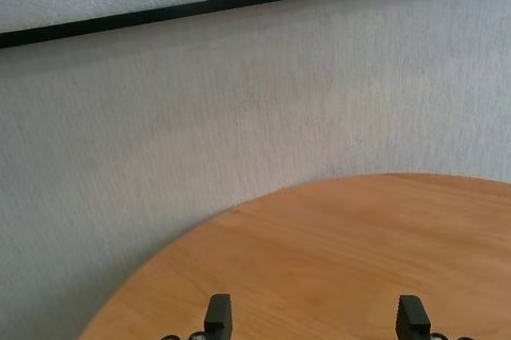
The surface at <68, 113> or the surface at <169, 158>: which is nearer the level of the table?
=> The surface at <169, 158>
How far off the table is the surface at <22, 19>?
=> 25.9 cm
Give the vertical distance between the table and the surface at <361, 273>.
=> 0.0 cm
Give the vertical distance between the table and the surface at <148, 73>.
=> 18.9 cm
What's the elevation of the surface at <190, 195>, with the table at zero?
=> 3.4 cm
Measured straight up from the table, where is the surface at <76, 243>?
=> 2.1 cm
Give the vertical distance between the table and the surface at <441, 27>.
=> 16.4 cm
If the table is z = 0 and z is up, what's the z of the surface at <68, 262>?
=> 0.0 cm
